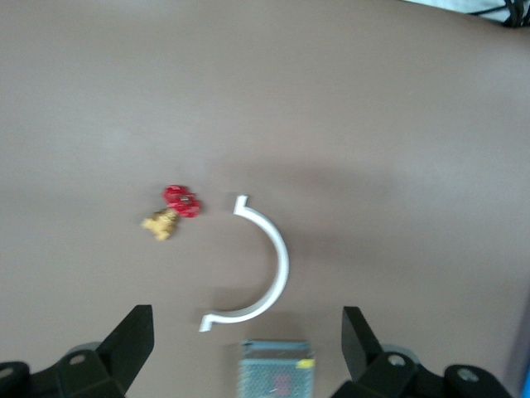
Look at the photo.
- So how far away from us is the white curved bracket near (219, 317) in this picture?
- That's 45 cm.
- Which way, and how far, should the hand shift sideways to be centered on the white curved bracket near (219, 317)?
- About 6 cm left.
